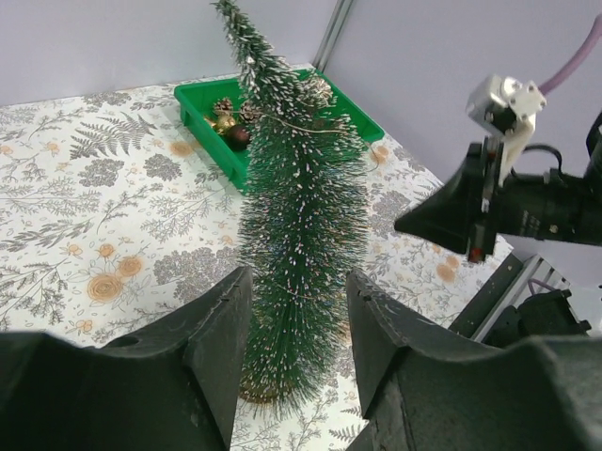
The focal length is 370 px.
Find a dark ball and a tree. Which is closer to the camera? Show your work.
Dark ball: at (237, 136), depth ≈ 66.2 cm
Tree: at (304, 220), depth ≈ 23.6 cm
Depths: 23.6 < 66.2
Closer: tree
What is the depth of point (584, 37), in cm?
63.6
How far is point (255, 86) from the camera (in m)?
0.195
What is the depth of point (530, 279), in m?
0.762
